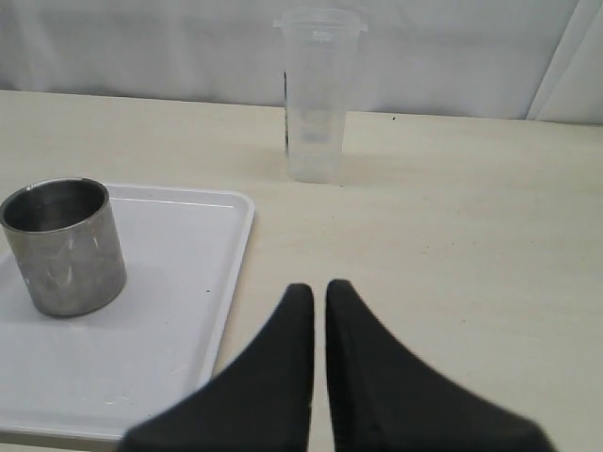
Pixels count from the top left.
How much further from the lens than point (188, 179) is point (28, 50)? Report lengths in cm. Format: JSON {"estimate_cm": 16.7}
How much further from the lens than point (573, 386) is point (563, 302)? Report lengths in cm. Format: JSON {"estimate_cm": 6.7}
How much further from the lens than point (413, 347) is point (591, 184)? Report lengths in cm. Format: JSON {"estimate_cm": 21.1}
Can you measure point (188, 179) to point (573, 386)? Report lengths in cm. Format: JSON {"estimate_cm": 41.0}
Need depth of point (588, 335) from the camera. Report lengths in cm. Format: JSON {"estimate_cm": 36.9}
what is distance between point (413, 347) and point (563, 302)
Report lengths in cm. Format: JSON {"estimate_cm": 14.8}
